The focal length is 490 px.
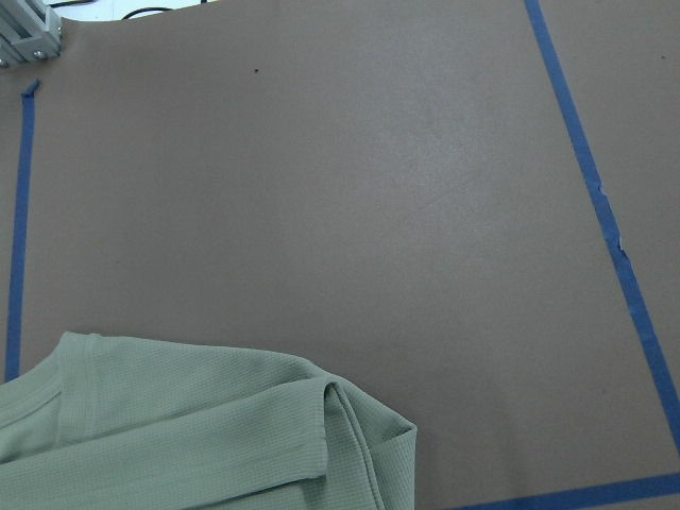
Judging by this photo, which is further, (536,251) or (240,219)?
(240,219)

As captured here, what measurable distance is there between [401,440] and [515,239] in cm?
14.3

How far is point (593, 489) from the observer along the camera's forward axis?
0.265 meters

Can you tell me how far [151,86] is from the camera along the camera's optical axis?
1.261 ft

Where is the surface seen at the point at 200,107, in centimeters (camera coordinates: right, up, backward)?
(-10.7, 11.1, -37.3)

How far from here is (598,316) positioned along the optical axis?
0.294 metres

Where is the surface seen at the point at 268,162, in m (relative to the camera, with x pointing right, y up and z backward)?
(-0.052, 0.065, -0.352)

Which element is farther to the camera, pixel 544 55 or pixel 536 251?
pixel 544 55

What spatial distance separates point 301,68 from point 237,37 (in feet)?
0.205

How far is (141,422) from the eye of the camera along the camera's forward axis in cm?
30.1

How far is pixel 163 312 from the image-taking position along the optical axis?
0.323 metres

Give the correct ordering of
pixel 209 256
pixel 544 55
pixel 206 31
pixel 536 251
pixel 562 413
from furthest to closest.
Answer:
pixel 206 31 → pixel 544 55 → pixel 209 256 → pixel 536 251 → pixel 562 413

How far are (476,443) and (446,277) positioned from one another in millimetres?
99

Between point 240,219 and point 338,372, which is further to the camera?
point 240,219

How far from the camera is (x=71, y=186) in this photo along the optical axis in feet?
1.188

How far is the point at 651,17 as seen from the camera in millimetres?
357

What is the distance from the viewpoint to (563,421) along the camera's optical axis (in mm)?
278

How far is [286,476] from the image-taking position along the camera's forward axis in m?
0.280

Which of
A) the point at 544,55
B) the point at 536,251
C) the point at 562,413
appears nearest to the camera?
the point at 562,413

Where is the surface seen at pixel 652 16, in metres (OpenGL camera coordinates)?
(0.228, 0.174, -0.357)

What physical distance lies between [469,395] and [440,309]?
0.053m

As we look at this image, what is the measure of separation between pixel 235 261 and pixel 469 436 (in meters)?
0.181

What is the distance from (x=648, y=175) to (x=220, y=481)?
0.328 meters
